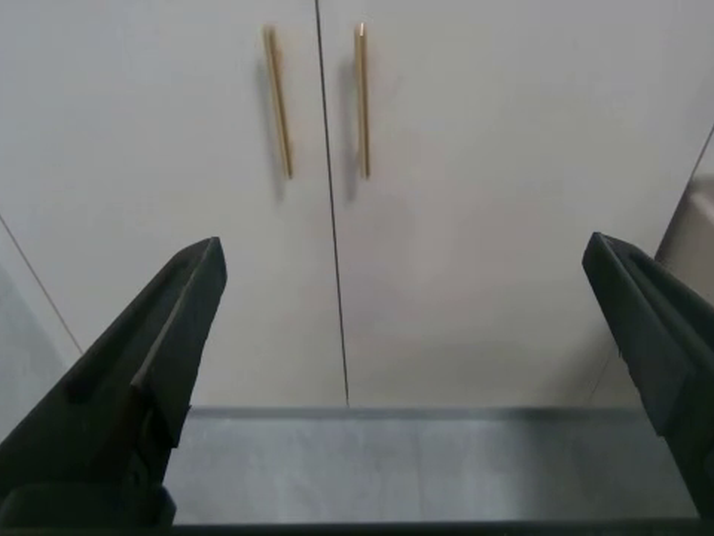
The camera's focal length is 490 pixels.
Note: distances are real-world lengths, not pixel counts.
Judging from the image, how far is point (308, 453) from point (582, 221)?
~59.4 centimetres
Need depth of point (604, 361) from the camera.
~72.4 centimetres
What's nearer the camera in this picture, point (441, 468) or point (402, 36)?
point (402, 36)
Straight-line distance, point (604, 361) to point (493, 392)?
~17.5 centimetres
